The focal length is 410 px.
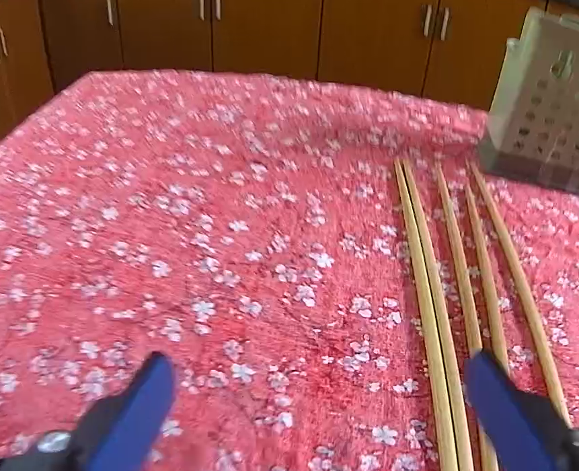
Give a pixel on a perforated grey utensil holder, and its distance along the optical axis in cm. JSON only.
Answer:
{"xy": [565, 113], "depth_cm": 26.1}

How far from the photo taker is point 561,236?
0.260m

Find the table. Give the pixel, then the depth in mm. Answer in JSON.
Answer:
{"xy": [124, 282], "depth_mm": 218}

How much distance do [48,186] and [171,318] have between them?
0.565ft

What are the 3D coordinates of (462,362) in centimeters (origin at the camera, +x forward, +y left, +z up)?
(18.7, -8.6, -6.3)

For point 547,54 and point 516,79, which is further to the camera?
point 516,79

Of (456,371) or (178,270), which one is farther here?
(178,270)

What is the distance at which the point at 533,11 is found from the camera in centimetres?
22.1

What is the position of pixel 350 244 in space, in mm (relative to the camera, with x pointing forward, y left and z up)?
(246, -36, -5)

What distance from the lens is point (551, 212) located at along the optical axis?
28.3 centimetres

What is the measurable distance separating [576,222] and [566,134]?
73mm

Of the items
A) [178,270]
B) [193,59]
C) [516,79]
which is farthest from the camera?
[193,59]

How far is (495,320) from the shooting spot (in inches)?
7.82

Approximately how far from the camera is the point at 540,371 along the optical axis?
179mm

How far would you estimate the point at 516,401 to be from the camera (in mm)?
81

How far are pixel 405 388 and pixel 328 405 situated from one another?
0.037 meters

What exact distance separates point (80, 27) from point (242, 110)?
4.746ft

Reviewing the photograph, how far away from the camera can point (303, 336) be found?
0.647 ft

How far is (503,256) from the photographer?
24.3cm
